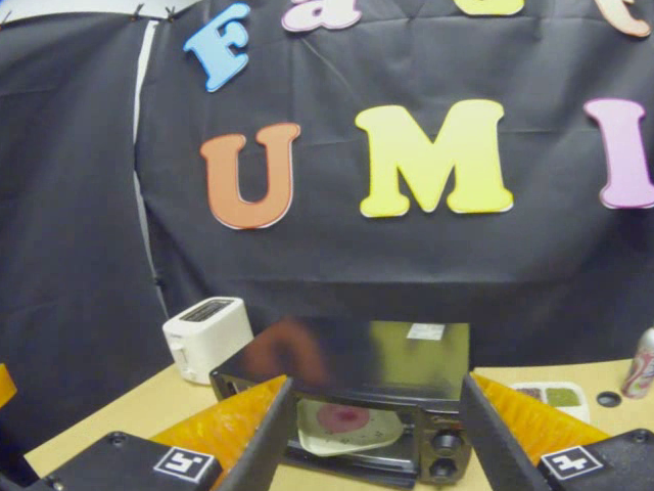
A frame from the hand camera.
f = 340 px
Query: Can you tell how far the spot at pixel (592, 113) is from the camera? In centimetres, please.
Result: 49.4cm.
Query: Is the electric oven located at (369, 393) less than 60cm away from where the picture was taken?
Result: Yes.
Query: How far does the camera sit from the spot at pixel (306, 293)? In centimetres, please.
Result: 78.7cm.
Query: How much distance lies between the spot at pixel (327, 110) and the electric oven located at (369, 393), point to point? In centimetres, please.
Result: 68.2cm.
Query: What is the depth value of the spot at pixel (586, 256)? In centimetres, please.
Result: 56.1cm.
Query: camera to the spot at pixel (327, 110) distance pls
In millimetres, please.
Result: 728mm.
